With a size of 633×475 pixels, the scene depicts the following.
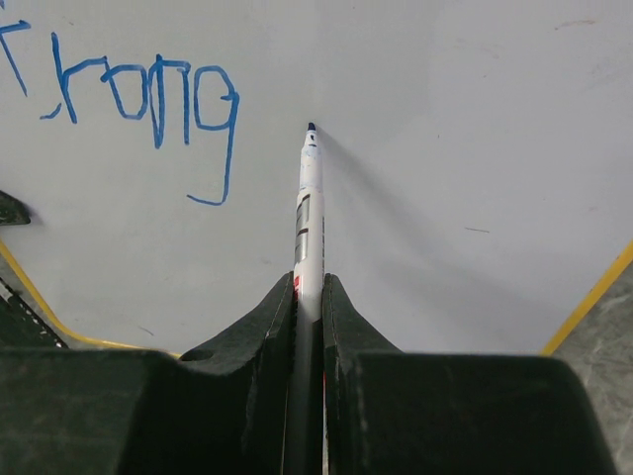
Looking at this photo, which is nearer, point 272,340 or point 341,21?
point 272,340

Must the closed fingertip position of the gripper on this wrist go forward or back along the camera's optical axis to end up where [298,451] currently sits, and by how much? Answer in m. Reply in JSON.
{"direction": "back", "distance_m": 0.057}

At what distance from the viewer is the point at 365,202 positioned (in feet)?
0.598

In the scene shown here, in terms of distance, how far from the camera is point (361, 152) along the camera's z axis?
0.542 feet

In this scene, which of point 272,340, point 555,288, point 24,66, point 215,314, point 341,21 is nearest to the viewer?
point 272,340

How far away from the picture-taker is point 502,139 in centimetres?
15.2

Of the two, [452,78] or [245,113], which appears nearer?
[452,78]

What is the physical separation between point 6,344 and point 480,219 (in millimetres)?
470

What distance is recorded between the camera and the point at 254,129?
166 mm

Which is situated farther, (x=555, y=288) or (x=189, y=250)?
(x=189, y=250)

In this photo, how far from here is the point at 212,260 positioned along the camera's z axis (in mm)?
228

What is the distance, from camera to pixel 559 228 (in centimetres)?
17.5

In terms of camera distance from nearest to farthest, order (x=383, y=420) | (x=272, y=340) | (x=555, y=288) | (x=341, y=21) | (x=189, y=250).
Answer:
(x=383, y=420) → (x=272, y=340) → (x=341, y=21) → (x=555, y=288) → (x=189, y=250)

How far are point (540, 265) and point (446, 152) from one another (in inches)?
3.21

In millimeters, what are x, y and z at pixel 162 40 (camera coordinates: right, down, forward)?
(-62, -74, 147)

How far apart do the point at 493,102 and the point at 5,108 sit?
212mm

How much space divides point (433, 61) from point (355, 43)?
0.094 ft

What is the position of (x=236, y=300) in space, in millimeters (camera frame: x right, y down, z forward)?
(-56, 42, 250)

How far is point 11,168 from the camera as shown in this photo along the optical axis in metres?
0.200

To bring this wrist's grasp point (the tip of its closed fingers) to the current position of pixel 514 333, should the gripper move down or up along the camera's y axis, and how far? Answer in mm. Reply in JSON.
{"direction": "down", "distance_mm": 40}

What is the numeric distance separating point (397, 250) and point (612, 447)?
0.226m

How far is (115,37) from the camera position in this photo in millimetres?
148

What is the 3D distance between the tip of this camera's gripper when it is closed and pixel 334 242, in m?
0.056

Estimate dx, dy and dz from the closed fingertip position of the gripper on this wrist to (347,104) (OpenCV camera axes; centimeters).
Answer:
(1.4, -7.0, 0.3)

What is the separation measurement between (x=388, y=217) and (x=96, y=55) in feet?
0.464

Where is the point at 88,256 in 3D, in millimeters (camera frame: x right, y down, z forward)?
(-147, 13, 240)

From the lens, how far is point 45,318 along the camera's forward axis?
0.390 metres
